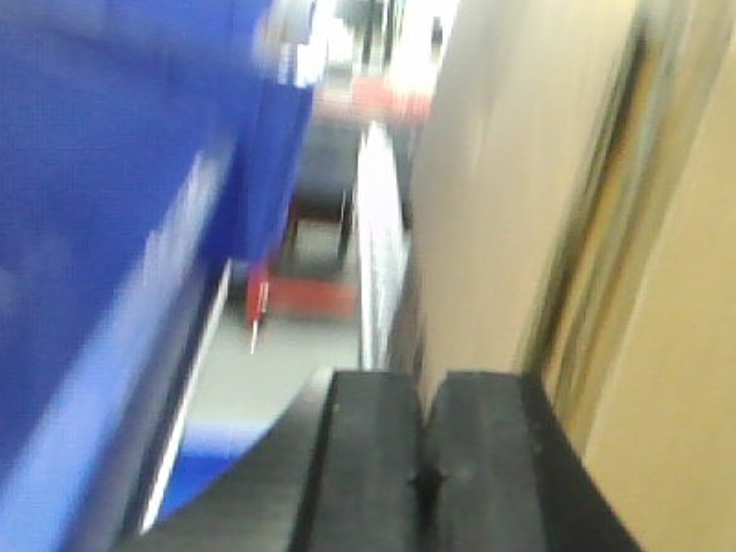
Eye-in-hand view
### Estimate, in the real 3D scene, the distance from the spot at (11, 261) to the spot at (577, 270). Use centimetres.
43.6

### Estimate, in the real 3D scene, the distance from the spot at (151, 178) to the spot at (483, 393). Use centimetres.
54.7

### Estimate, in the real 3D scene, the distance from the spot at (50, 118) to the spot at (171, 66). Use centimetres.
8.8

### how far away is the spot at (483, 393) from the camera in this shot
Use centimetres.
10.9

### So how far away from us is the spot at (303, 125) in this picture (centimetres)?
65.1

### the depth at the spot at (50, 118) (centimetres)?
60.9

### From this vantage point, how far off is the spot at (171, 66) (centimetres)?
60.0

